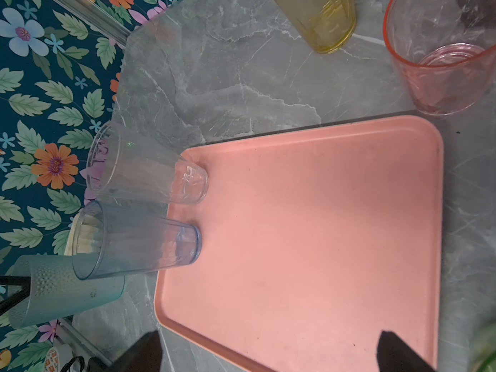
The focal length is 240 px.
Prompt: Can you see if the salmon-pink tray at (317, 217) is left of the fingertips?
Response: no

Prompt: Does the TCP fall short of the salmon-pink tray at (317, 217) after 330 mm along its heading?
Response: no

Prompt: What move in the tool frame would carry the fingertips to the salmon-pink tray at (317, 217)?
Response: right by 61 mm, then down by 43 mm, then forward by 178 mm

